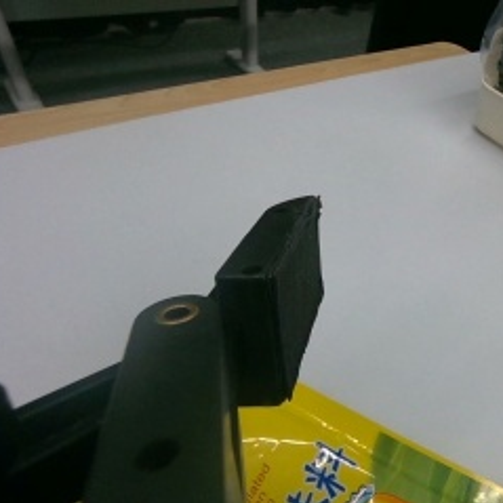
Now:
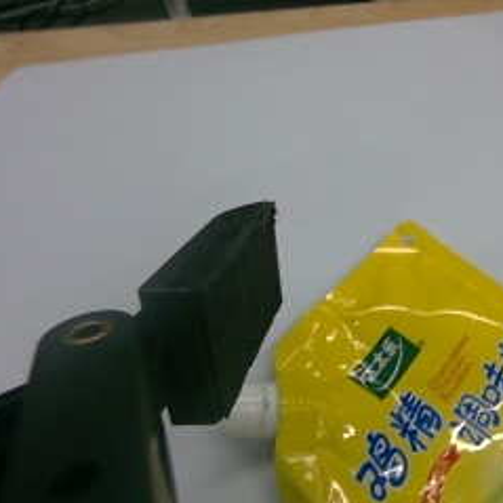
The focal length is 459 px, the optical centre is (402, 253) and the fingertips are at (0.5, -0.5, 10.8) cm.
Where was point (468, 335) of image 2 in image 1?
[268, 465]
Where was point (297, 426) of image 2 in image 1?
out of view
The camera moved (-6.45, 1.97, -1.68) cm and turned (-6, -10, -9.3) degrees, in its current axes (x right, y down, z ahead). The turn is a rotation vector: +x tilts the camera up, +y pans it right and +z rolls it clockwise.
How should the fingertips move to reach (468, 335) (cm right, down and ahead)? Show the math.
Same point in image 1: (268, 465)
Lens distortion: small
With the camera's turn undone = (268, 465) rotated by (6, 10, 9.3) degrees = (329, 386)
Disparity in x = 329 - 468 = -139 px
Pixels from centre = 329 - 402 = -73 px
Depth = (focal length × move right - pixels from centre × move ahead) / disparity = (459 × (-6.45) - (-73) × (-1.68)) / (-139) = (-2960.55 - 122.64) / (-139) = -3083.19 / (-139) = 22.2 cm
Right of the camera = (x - centre x) × depth / focal length = (468 - 402) × 22.2 / 459 = 3.2 cm
Down from the camera = (y - centre y) × depth / focal length = (335 - 253) × 22.2 / 459 = 4.0 cm
Offset = (right, down, depth) - fingertips = (3.2, 4.0, 22.2) - (0.5, -0.5, 10.8) = (2.7, 4.5, 11.4) cm
Between the fingers? no
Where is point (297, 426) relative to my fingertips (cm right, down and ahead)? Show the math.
Same point in image 1: out of view, so can't triangulate
Estimated depth ≈ 18.0 cm
Right of the camera = (x - centre x) × depth / focal length = (297 - 402) × 18.0 / 459 = -4.1 cm
Down from the camera = (y - centre y) × depth / focal length = (426 - 253) × 18.0 / 459 = 6.8 cm
Offset = (right, down, depth) - fingertips = (-4.1, 6.8, 18.0) - (0.5, -0.5, 10.8) = (-4.6, 7.3, 7.2) cm
Between the fingers? no
